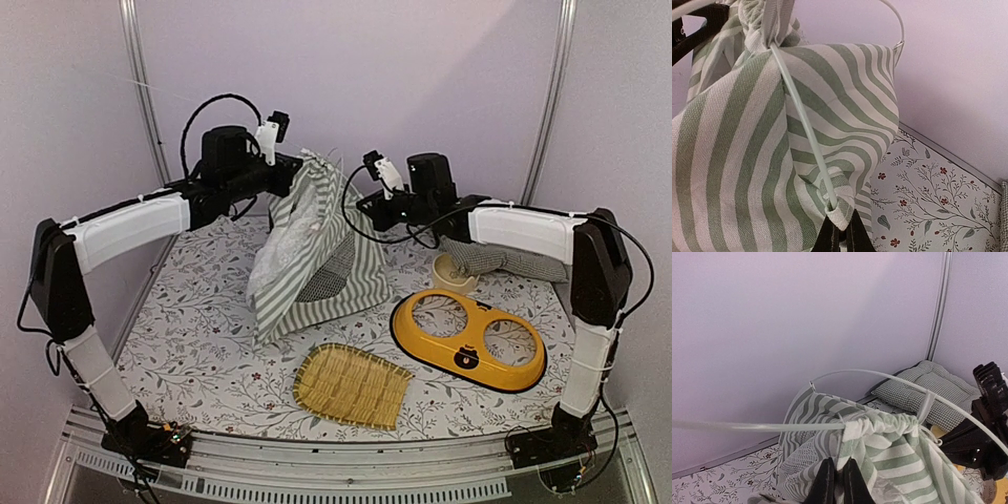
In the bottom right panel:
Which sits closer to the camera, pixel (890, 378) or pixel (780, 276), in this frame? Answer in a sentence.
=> The closer one is pixel (780, 276).
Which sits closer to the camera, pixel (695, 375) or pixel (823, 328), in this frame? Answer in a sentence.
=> The closer one is pixel (695, 375).
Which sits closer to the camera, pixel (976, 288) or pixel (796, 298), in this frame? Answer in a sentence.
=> The closer one is pixel (796, 298).
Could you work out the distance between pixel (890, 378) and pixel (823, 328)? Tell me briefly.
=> About 319 mm apart.
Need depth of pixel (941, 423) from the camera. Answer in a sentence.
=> I'd estimate 429 mm.
